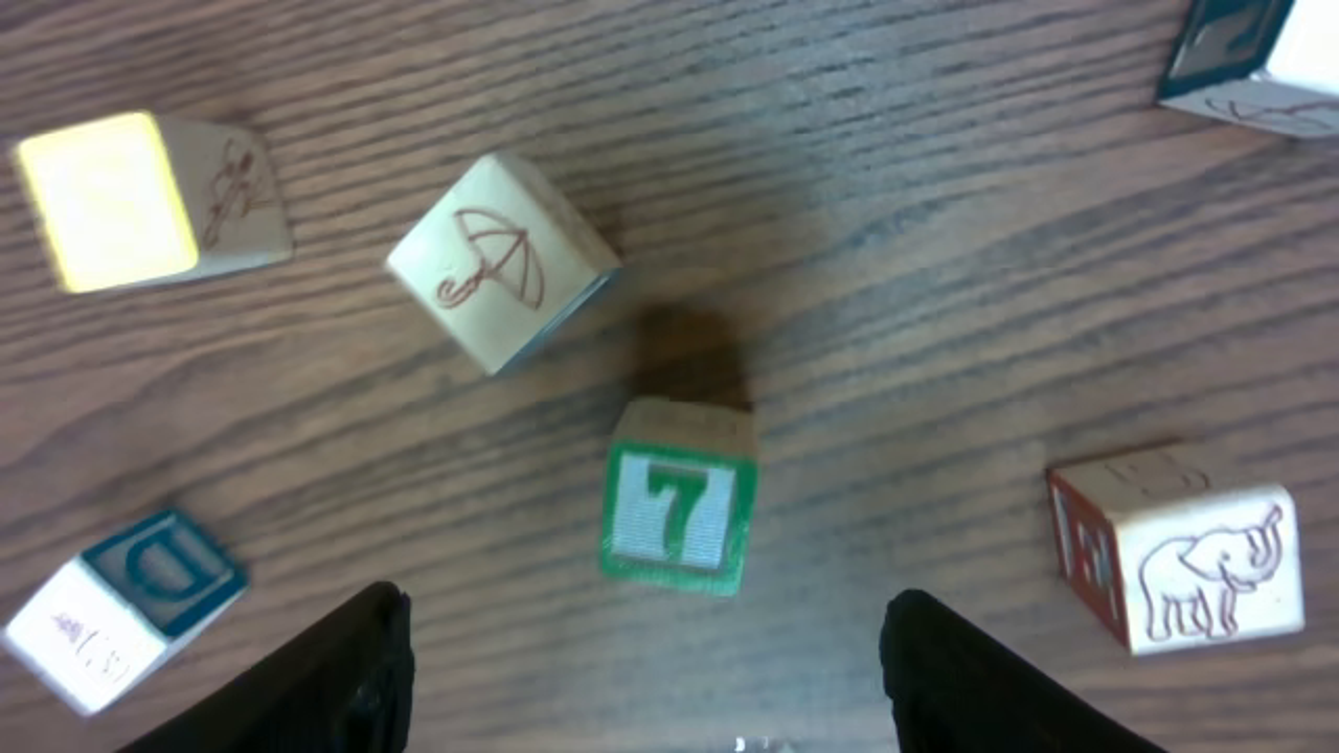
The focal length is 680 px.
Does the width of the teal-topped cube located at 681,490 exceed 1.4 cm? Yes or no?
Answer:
yes
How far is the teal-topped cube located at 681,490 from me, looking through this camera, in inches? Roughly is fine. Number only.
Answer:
5
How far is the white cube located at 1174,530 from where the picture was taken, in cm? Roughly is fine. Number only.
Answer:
13
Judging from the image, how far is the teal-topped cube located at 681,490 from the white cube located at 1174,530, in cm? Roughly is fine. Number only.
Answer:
9
